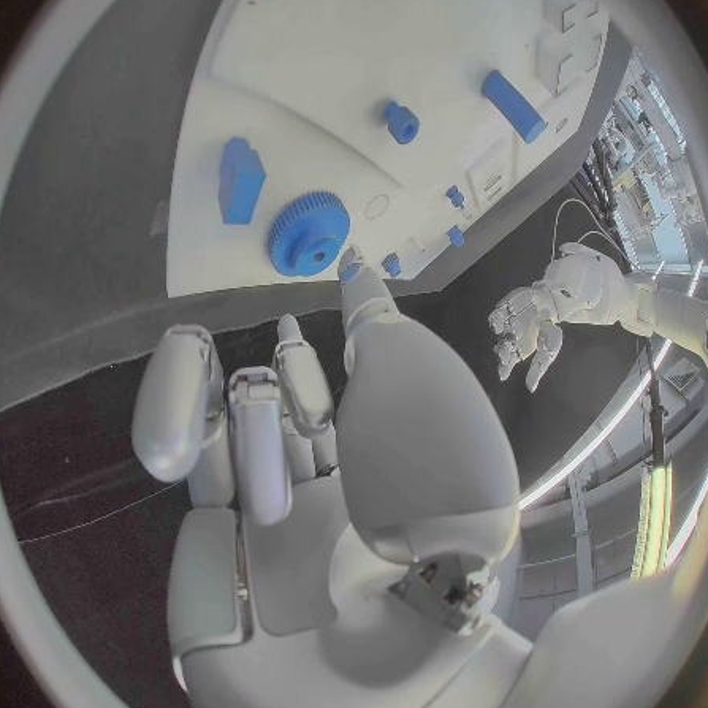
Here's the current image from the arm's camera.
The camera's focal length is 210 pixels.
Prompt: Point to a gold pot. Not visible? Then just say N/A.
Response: N/A

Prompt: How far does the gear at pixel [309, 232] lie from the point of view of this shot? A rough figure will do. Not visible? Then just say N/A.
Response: Around 12 cm.

